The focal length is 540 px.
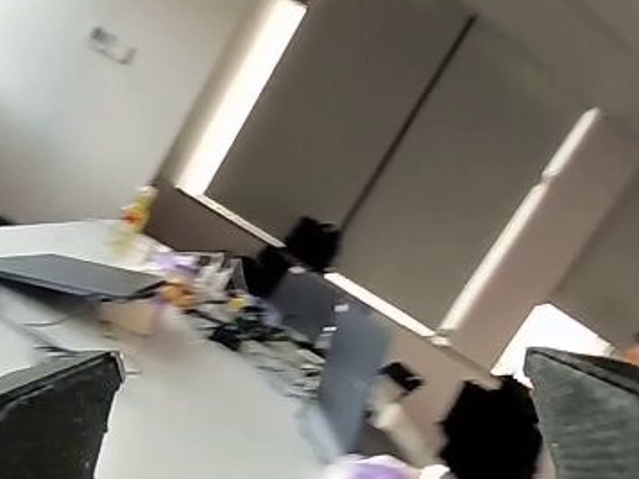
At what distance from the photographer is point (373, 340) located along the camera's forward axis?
917mm

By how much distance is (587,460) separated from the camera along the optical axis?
0.245 ft

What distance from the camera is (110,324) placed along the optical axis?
2.834 ft

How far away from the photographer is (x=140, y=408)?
633 millimetres

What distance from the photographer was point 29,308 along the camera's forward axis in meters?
0.743
